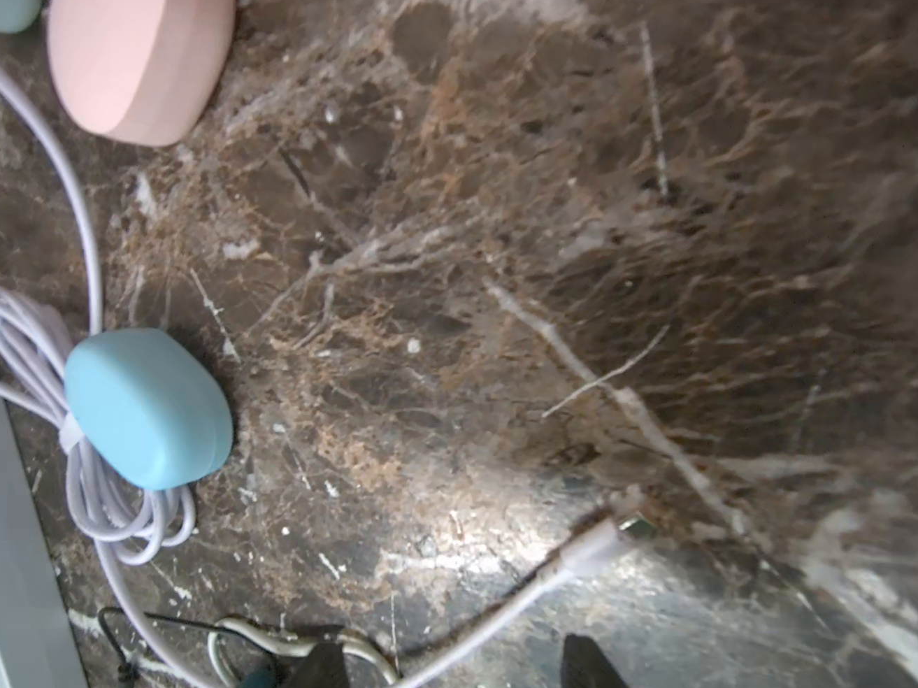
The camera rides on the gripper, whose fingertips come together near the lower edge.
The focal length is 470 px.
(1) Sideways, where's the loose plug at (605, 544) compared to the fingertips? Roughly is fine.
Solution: 4 cm to the right
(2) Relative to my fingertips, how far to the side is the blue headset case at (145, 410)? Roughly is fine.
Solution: 10 cm to the left
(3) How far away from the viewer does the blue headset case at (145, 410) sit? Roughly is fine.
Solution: 15 cm
